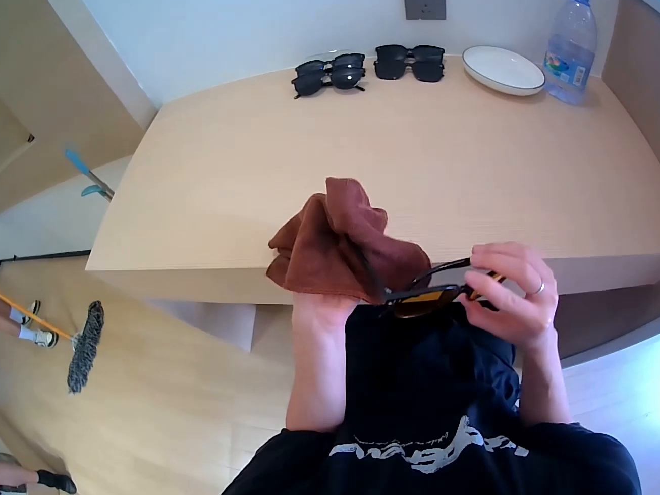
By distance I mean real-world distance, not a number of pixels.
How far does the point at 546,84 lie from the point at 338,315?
1.923 feet

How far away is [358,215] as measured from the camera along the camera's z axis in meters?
0.242

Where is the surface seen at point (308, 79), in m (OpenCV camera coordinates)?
(-0.039, -0.325, 0.535)

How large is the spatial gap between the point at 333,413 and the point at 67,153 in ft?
2.918

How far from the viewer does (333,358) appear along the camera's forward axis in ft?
1.003

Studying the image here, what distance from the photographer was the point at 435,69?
0.503 metres

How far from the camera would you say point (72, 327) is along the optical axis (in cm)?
131.6

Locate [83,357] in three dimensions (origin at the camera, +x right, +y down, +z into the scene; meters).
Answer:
(-1.266, 0.561, 1.145)

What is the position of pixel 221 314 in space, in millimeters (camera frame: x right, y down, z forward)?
(-306, 189, 826)

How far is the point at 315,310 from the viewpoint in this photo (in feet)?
0.927

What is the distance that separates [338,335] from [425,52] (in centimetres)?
55.9

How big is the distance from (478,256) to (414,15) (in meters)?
0.511

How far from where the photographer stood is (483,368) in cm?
42.7

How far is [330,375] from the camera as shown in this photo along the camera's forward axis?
0.312m

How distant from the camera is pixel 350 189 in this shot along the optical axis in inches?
9.53

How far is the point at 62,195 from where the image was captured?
1023mm

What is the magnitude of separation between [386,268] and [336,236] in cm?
5.9
